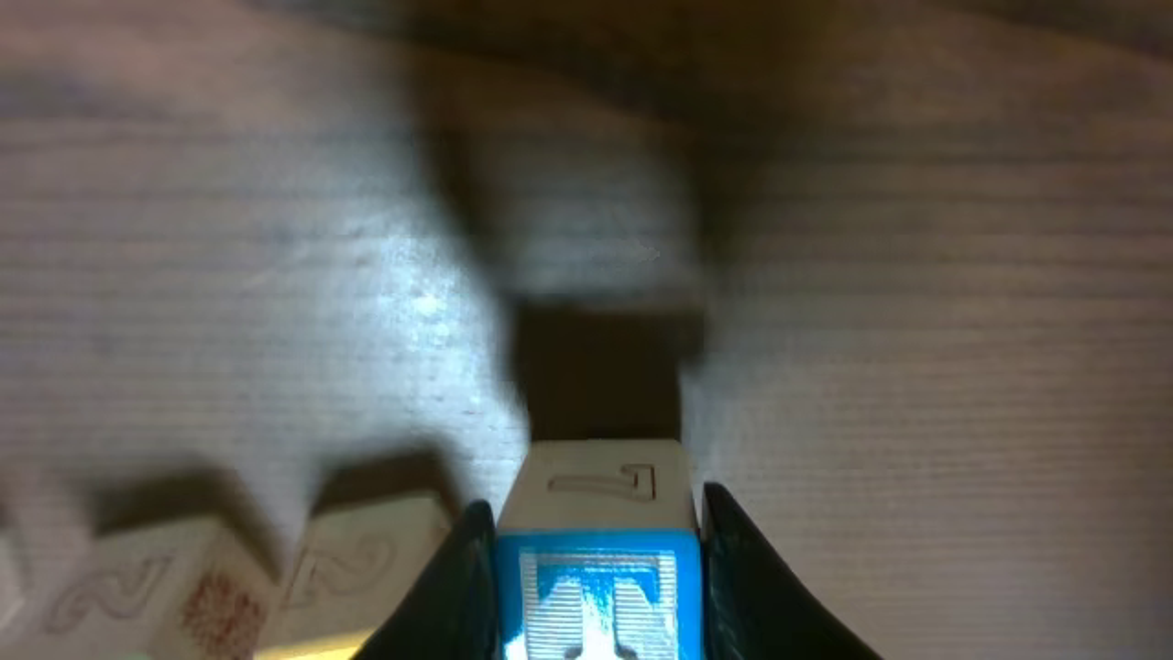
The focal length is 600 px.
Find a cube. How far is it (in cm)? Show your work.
Location: (596, 528)
Edge pixels: (497, 550), (699, 550)
Apparent size = 699 - 497 = 202 px
Physical size: about 2.8 cm
Depth = focal length * physical size / apparent size = 600 * 2.8 / 202 = 8.3 cm
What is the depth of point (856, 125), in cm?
8.5
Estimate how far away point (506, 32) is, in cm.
7.6
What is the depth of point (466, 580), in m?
0.071
